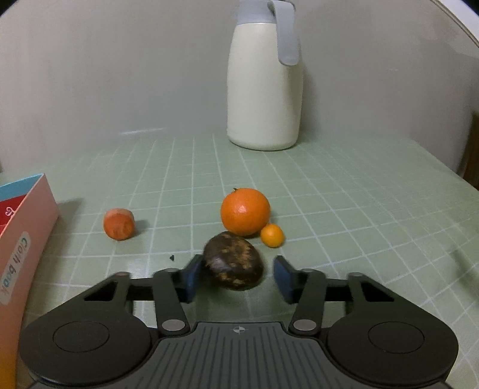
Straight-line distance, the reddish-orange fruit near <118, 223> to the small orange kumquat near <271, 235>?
Just about 133 mm.
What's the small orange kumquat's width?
Probably around 18 mm.
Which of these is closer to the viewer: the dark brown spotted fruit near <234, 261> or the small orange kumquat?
The dark brown spotted fruit sits closer.
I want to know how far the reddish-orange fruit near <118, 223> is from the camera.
Looks like 177 mm.
